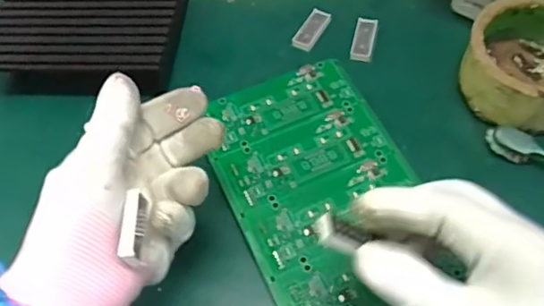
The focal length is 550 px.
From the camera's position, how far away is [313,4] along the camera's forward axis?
1.459ft

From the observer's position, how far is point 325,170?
0.367 m

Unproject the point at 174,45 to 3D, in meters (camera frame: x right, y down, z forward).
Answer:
(-0.073, -0.081, 0.416)

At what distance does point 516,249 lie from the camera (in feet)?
0.778

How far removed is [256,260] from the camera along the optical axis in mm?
336

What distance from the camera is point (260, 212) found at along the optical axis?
0.353 meters

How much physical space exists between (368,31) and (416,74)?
2.07 inches

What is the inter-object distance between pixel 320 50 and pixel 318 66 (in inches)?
0.62

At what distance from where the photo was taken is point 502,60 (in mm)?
399

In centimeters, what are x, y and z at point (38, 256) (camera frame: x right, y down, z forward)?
(-10.8, 4.8, 25.4)

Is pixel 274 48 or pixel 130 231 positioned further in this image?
pixel 274 48

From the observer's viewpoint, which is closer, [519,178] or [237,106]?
[519,178]

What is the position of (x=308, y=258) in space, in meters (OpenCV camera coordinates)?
(0.022, 0.064, 0.337)

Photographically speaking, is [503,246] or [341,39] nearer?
[503,246]

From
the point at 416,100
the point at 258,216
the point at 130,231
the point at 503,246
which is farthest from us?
the point at 416,100

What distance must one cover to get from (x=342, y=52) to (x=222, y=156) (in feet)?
0.411

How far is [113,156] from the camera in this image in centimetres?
27.2

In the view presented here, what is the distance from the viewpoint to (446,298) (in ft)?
0.798

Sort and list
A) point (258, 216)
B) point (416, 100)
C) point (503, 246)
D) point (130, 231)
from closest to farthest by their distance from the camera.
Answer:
1. point (503, 246)
2. point (130, 231)
3. point (258, 216)
4. point (416, 100)

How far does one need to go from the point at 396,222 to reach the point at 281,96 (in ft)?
0.570

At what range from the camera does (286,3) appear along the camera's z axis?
1.480 ft

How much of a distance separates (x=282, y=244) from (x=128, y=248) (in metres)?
0.110

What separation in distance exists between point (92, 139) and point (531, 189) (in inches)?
10.50
